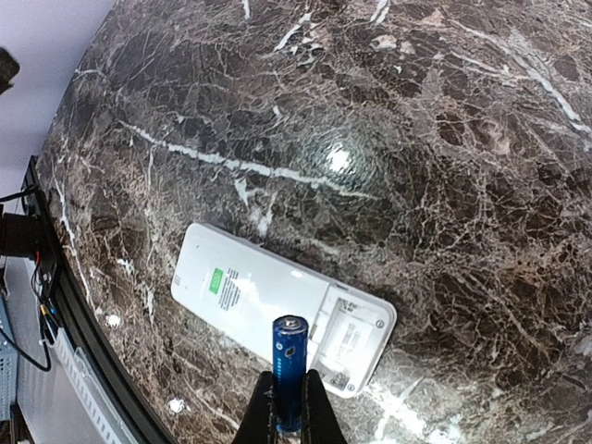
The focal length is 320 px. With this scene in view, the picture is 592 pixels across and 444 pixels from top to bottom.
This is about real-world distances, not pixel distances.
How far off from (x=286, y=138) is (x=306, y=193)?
39 millimetres

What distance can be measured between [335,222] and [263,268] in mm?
46

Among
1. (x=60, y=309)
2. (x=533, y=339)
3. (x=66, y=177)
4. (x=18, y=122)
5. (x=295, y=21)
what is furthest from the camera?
(x=18, y=122)

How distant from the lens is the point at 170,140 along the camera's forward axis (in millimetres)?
245

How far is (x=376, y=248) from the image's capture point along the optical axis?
157 mm

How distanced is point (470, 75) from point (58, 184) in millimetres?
478

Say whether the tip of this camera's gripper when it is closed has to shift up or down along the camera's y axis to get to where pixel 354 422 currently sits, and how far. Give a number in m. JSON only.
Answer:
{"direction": "down", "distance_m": 0.058}

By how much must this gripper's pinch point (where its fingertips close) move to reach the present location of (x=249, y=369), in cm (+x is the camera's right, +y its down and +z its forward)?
(-2.4, 4.0, 9.1)

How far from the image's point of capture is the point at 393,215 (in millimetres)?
155

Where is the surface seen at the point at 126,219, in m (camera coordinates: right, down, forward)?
(-0.146, -0.003, 0.263)

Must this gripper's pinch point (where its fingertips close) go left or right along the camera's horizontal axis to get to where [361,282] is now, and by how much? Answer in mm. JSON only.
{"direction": "right", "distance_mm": 38}

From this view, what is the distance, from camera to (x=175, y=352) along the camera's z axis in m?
0.217

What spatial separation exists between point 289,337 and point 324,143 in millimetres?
124

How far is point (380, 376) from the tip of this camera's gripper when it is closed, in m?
0.077

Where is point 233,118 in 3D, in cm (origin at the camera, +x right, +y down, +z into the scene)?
(-3.8, -7.3, 21.4)

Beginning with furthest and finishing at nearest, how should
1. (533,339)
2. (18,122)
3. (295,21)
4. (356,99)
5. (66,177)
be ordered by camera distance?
(18,122) > (66,177) > (295,21) > (356,99) > (533,339)

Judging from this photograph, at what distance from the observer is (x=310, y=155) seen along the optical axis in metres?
0.182

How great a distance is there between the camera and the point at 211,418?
0.640 feet

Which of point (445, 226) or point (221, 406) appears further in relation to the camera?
point (221, 406)

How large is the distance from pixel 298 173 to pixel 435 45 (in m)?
0.114

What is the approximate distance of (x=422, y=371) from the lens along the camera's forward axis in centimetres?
13.8

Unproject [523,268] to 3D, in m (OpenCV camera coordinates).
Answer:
(0.112, 0.022, 0.121)

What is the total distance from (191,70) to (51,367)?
434mm

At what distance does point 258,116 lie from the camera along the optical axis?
0.204 metres

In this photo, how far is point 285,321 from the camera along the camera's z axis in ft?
0.284

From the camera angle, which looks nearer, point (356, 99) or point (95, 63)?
point (356, 99)
